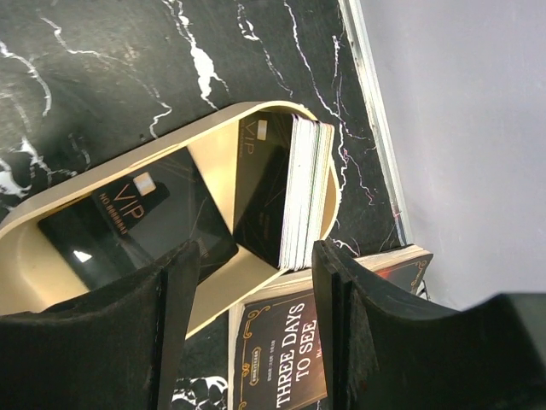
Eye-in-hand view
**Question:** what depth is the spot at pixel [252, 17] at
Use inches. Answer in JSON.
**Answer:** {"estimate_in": 8.0}

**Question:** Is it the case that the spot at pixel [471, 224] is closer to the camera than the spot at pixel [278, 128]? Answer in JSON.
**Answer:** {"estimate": false}

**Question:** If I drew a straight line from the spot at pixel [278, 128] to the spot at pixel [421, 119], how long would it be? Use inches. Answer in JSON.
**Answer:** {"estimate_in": 6.8}

